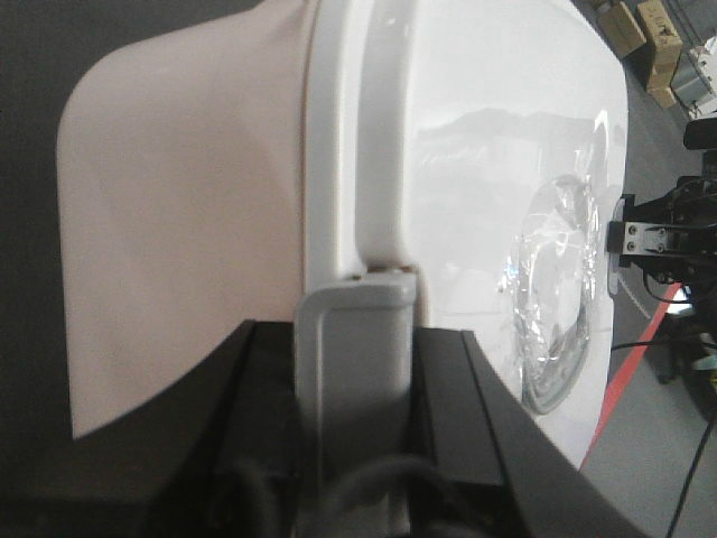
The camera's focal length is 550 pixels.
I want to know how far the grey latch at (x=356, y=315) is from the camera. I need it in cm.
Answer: Around 10 centimeters.
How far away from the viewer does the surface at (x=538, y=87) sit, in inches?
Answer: Maybe 7 inches.
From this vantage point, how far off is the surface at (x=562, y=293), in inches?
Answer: Roughly 8 inches from the viewpoint.
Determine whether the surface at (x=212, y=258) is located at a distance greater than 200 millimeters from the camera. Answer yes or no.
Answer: no
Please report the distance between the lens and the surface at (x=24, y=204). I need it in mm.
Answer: The surface at (x=24, y=204) sits about 304 millimeters away.
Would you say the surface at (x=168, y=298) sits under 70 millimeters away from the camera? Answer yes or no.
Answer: no
